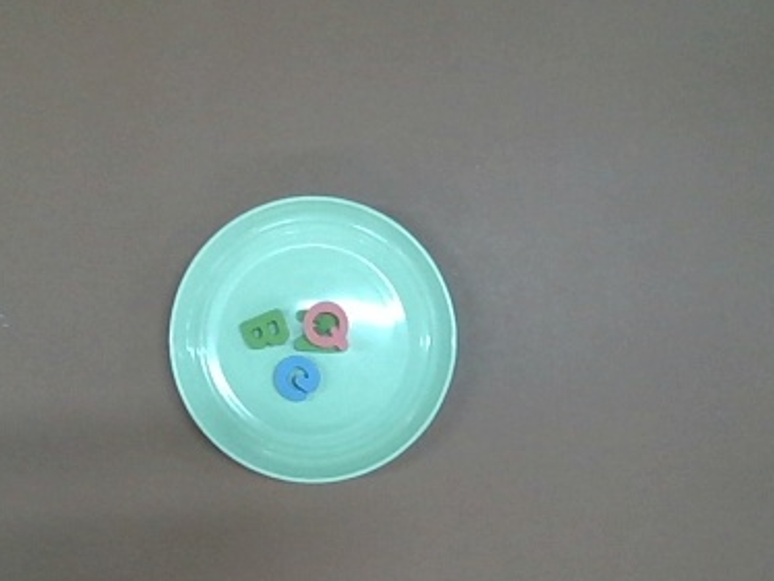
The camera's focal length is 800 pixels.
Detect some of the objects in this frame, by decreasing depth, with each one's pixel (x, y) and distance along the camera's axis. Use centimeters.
light green plate: [236, 304], 57.2 cm
pink letter: [336, 338], 56.9 cm

